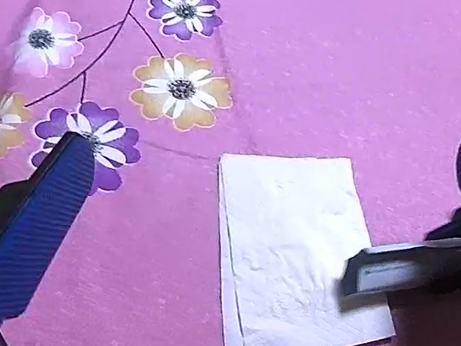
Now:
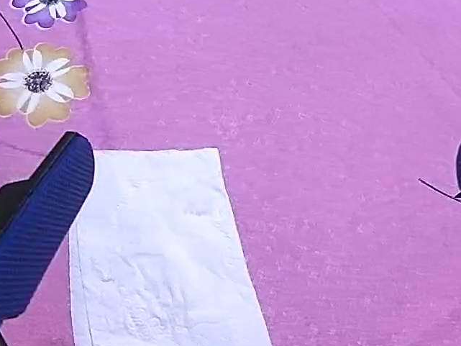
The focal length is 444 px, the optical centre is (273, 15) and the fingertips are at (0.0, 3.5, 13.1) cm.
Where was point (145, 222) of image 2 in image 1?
[288, 219]
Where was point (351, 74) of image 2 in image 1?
[456, 100]
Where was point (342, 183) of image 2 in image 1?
[451, 195]
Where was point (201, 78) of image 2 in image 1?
[330, 96]
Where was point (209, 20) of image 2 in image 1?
[333, 44]
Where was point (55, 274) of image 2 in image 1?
[206, 263]
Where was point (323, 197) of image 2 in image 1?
[435, 205]
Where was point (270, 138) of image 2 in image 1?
[391, 152]
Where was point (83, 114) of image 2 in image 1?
[227, 122]
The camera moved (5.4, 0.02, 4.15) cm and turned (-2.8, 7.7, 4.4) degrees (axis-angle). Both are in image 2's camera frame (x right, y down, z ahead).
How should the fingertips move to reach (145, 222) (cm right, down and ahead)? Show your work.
Match in image 1: (288, 219)
Lens distortion: too large to triangulate
Depth by eye ≈ 21.4 cm
Right of the camera ≈ -7.0 cm
Down from the camera ≈ 11.2 cm
Offset = (right, down, depth) - fingertips = (-7.0, 11.2, 21.4) - (0.0, 3.5, 13.1) = (-7.0, 7.7, 8.3) cm
Between the fingers? no
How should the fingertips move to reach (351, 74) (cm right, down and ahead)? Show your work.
Match in image 1: (456, 100)
Lens distortion: too large to triangulate
Depth by eye ≈ 34.5 cm
Right of the camera = (x - centre x) × depth / focal length = (351 - 273) × 34.5 / 444 = 6.1 cm
Down from the camera = (y - centre y) × depth / focal length = (74 - 15) × 34.5 / 444 = 4.6 cm
Offset = (right, down, depth) - fingertips = (6.1, 4.6, 34.5) - (0.0, 3.5, 13.1) = (6.1, 1.1, 21.4) cm
Between the fingers? no
